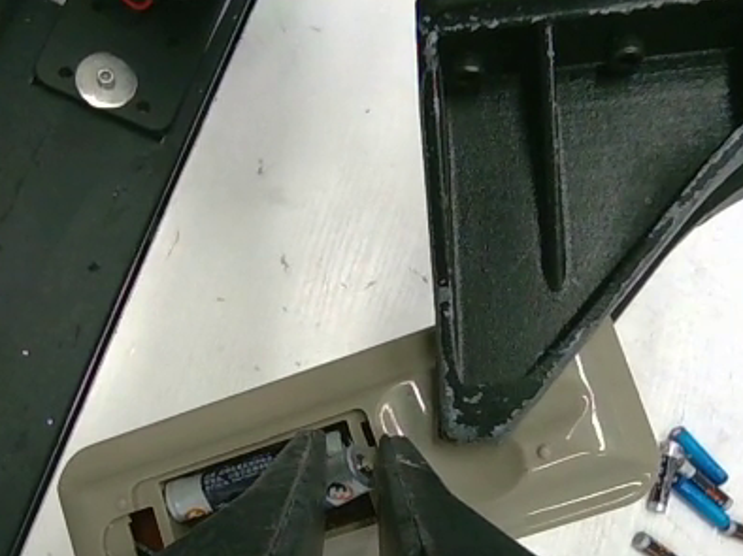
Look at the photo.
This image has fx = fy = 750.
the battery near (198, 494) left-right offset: 3.2 cm to the left
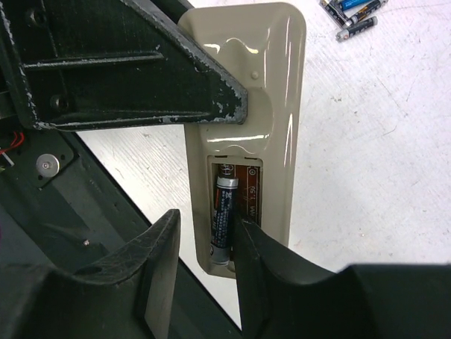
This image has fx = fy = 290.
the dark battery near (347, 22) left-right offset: 15.2 cm to the right
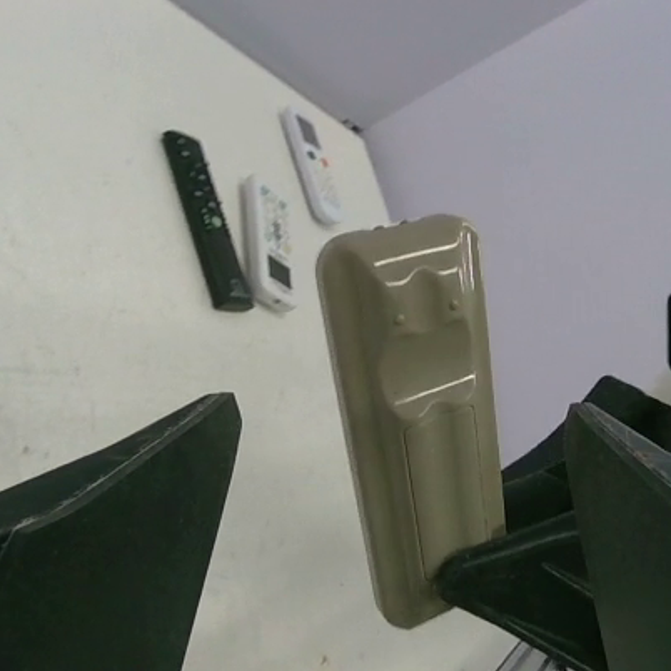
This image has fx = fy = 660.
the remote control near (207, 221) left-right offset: 16.5 cm to the left
